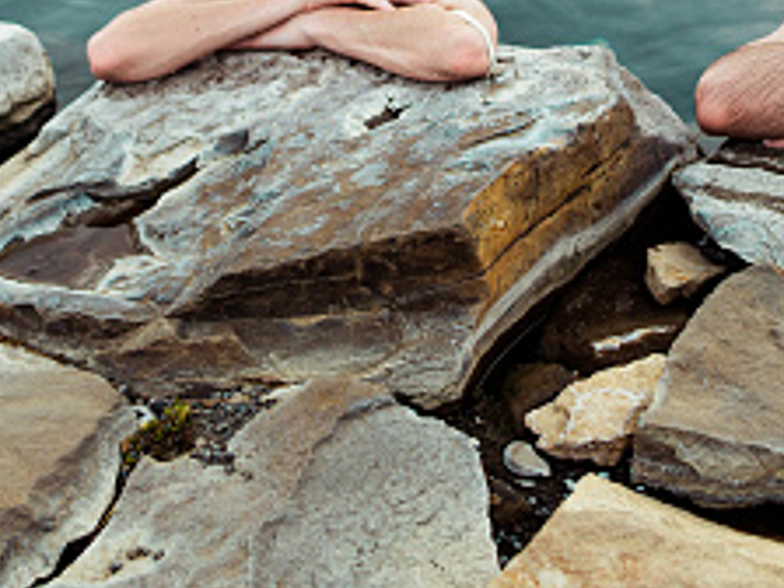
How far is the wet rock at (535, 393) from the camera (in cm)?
369.3
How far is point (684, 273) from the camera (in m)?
4.00
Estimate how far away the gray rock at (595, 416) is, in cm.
343.6
